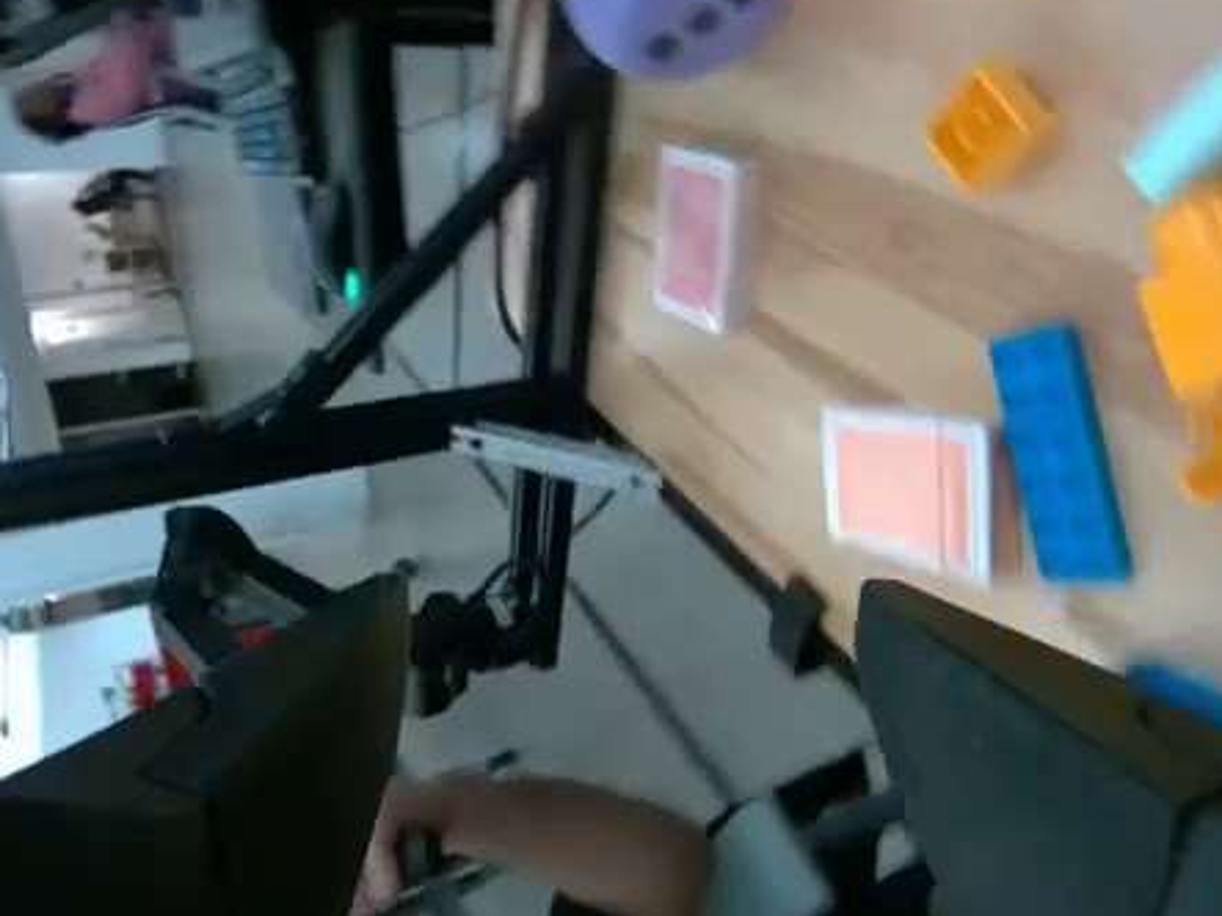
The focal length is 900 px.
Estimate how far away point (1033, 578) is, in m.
0.364
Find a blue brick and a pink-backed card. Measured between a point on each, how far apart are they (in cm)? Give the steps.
Blue brick: pixel (1057, 451), depth ≈ 33.3 cm
Pink-backed card: pixel (702, 180), depth ≈ 48.4 cm
Difference across the image ≈ 18.2 cm
Depth difference = 48.4 − 33.3 = 15.1 cm
Distance = √(difference across the image² + depth difference²) = √(18.2² + 15.1²) = 23.6 cm
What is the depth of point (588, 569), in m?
2.788
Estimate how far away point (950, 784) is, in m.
0.086
